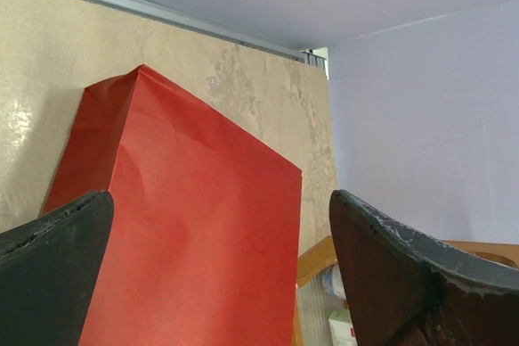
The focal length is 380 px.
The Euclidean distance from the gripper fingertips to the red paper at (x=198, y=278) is 0.161 meters.
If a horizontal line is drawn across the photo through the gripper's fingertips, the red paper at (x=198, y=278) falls below it.
